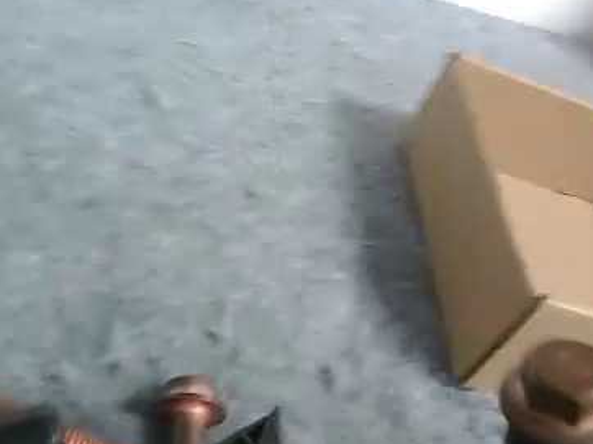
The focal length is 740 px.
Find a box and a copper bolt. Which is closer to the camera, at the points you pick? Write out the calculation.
Box: at (580, 223), depth ≈ 34.8 cm
Copper bolt: at (187, 407), depth ≈ 19.4 cm
Comparison: 19.4 < 34.8
Closer to the camera: copper bolt
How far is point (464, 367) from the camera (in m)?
0.25
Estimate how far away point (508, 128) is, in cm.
33.7
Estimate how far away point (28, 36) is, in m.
0.27
